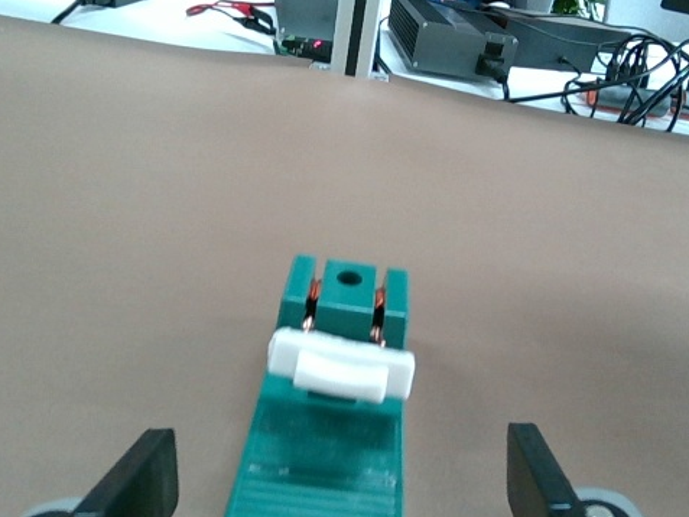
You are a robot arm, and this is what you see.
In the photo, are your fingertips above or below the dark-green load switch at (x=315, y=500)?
above

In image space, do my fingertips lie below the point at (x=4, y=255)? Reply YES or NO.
YES

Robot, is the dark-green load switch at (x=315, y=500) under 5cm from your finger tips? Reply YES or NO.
YES

